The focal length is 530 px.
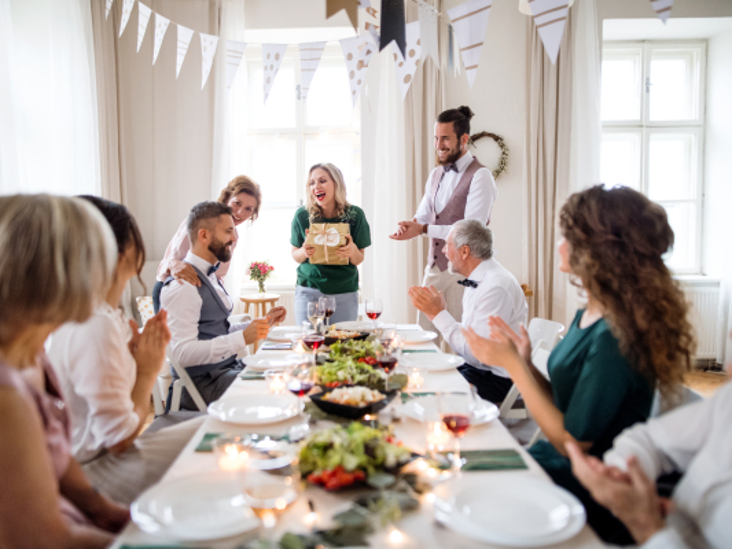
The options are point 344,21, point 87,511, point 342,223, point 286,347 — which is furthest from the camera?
point 344,21

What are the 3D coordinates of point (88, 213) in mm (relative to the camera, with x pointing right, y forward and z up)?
(-497, 949, 109)

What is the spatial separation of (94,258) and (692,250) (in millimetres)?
5823

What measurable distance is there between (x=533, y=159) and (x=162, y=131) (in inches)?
132

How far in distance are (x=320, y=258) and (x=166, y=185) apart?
2.32m

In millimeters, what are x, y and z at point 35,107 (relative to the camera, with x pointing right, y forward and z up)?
(-2352, 3760, 1186)

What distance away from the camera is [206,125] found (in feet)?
15.9

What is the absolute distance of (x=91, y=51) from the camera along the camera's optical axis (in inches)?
169

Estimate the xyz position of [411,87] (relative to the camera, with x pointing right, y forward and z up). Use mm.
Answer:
(396, 4674, 1639)

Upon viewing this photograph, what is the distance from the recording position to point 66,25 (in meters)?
4.00

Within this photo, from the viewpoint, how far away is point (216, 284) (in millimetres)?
2679

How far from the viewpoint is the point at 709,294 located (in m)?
5.07

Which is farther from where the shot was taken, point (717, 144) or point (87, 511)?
point (717, 144)

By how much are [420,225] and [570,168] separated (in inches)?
78.2

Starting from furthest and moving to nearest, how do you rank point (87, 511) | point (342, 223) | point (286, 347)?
point (342, 223) > point (286, 347) > point (87, 511)

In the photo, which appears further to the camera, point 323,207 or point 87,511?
point 323,207

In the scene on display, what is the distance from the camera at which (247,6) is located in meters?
4.72

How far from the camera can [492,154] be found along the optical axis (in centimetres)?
482

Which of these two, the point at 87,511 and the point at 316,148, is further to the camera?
the point at 316,148

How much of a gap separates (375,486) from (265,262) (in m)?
3.82

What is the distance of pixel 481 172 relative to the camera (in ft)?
11.2

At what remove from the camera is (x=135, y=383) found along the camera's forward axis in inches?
69.0

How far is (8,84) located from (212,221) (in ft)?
5.92
